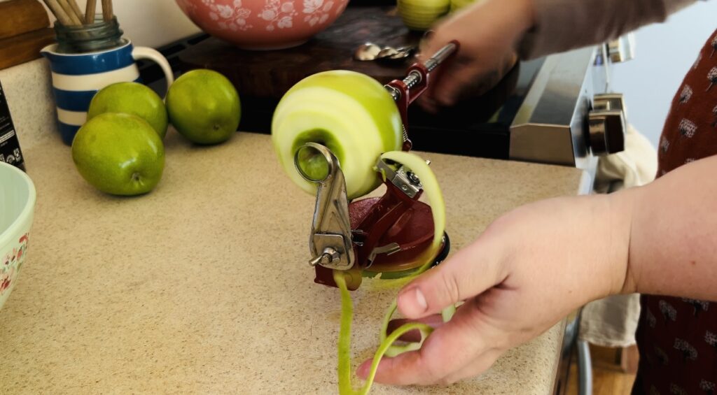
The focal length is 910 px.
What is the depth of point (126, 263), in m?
0.67
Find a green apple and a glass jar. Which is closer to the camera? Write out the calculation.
Green apple: pixel (337, 127), depth ≈ 55.3 cm
Glass jar: pixel (89, 36), depth ≈ 81.2 cm
Depths: 55.3 < 81.2
Closer to the camera: green apple
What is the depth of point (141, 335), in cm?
60.2
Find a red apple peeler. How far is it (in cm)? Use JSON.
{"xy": [376, 217], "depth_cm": 61.8}
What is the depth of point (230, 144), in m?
0.85
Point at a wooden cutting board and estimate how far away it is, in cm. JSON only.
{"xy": [307, 56], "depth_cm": 86.4}
